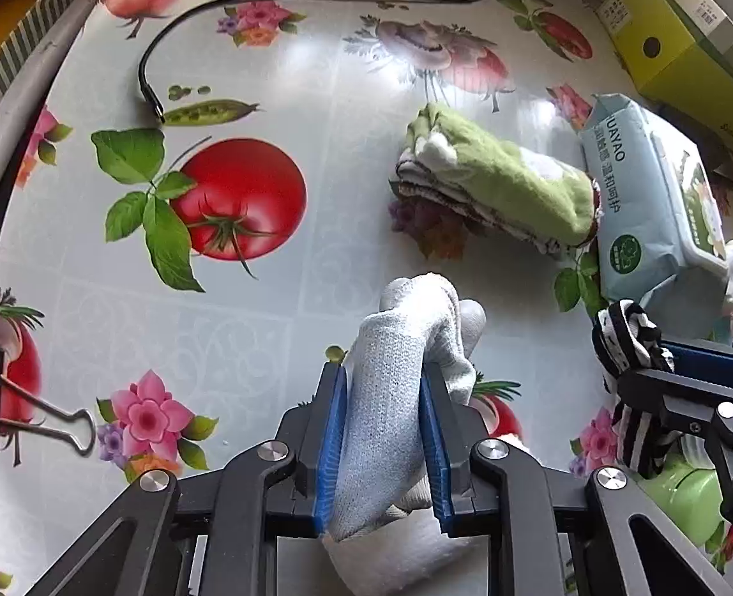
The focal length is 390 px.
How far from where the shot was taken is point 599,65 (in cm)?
29.2

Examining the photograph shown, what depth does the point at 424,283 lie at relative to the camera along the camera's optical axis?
5.01 inches

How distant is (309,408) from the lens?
10.1cm

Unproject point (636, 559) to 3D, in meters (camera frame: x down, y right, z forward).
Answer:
(0.046, 0.046, 0.044)

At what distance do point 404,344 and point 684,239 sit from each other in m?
0.18

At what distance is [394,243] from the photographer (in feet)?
0.64

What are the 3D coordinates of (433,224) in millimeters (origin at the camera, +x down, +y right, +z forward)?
(-39, 35, 203)

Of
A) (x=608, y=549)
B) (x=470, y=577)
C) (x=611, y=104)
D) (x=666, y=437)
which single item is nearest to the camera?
(x=608, y=549)

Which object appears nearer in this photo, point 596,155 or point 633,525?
point 633,525

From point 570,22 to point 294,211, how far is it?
378 mm

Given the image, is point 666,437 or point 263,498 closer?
point 263,498

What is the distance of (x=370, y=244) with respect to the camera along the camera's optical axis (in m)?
0.19

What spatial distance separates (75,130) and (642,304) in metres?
0.34

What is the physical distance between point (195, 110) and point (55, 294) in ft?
0.41

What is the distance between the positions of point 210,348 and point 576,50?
398 millimetres

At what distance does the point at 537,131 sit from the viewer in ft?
0.78

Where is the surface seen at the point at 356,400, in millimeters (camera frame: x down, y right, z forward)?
(29, -3, 107)

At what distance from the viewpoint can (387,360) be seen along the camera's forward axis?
10.5 centimetres

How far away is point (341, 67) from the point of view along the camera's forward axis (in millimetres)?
213

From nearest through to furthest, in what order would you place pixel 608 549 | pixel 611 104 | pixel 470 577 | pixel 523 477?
pixel 608 549 → pixel 523 477 → pixel 470 577 → pixel 611 104

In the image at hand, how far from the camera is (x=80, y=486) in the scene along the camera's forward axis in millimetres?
136

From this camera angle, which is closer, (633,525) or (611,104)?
(633,525)
